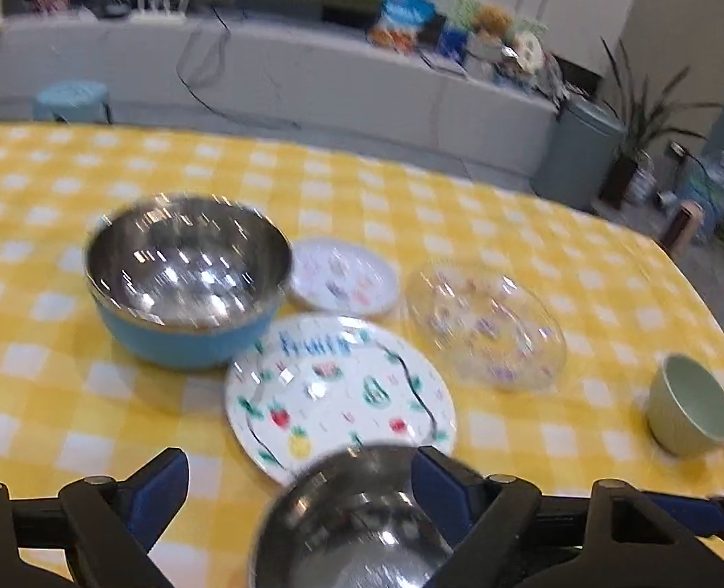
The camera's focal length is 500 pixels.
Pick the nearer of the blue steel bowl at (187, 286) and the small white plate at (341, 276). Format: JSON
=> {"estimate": "blue steel bowl"}
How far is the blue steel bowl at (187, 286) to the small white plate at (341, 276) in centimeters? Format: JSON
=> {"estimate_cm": 14.7}
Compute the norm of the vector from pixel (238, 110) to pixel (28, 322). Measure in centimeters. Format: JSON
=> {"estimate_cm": 156.2}
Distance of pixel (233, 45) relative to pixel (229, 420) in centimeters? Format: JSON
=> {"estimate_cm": 160.2}
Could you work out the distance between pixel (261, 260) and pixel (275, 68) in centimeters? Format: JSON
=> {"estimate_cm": 151.1}
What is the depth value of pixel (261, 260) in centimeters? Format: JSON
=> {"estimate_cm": 33.4}
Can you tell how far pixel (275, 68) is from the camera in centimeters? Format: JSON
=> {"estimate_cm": 161.5}
